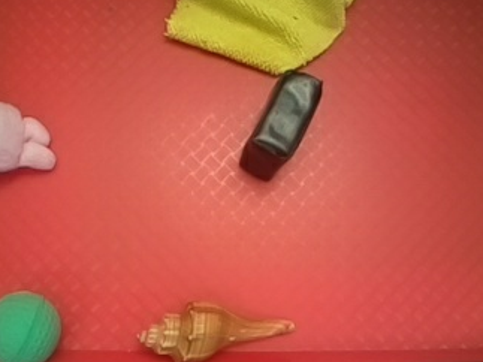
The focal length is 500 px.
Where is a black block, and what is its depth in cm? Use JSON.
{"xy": [283, 124], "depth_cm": 25.6}
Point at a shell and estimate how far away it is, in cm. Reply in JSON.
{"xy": [207, 331], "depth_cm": 25.5}
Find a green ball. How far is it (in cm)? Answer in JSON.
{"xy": [23, 328], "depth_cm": 24.9}
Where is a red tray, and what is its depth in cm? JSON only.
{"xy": [207, 250], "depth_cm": 28.4}
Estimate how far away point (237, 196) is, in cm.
28.6
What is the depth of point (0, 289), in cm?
28.1
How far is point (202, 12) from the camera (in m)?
0.291
